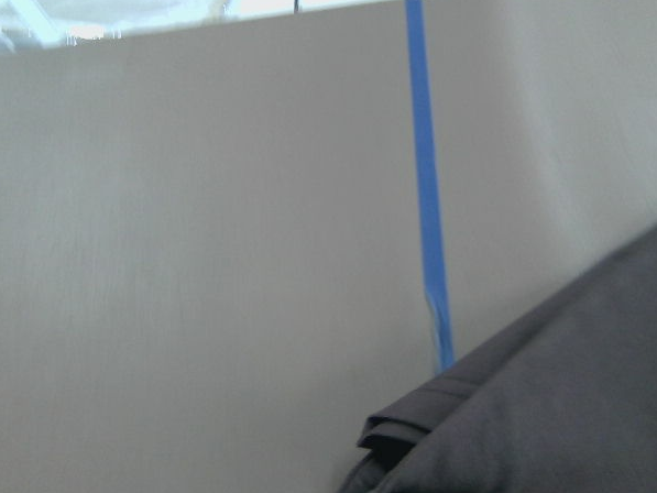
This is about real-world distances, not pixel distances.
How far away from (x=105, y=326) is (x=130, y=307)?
1.5cm

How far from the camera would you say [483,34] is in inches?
11.76

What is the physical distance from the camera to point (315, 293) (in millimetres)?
243

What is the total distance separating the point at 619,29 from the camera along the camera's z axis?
0.283 meters

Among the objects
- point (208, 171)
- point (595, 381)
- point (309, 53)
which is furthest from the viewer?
point (309, 53)

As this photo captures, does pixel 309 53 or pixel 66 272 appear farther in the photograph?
pixel 309 53

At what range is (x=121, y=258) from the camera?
0.274m

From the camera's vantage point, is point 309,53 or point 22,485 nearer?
point 22,485

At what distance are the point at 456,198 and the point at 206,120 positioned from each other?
0.515 feet

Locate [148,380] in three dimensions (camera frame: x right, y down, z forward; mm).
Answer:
(-84, 62, 238)

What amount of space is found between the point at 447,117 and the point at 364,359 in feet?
0.455

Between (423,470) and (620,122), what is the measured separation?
19.3 cm

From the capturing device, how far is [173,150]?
0.304m

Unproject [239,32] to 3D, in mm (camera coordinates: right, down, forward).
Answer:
(-59, -142, 341)

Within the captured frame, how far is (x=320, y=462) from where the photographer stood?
20.7 centimetres

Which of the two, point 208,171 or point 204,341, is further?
point 208,171

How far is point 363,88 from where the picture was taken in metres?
0.297

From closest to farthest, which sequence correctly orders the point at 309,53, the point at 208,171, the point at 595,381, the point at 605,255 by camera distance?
the point at 595,381
the point at 605,255
the point at 208,171
the point at 309,53

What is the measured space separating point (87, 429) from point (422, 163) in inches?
8.08

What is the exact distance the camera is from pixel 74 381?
9.66 inches

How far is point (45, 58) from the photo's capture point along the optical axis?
1.212 ft

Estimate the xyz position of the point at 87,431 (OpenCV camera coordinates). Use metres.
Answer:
(-0.110, 0.084, 0.232)

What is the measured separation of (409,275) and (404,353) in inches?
1.46
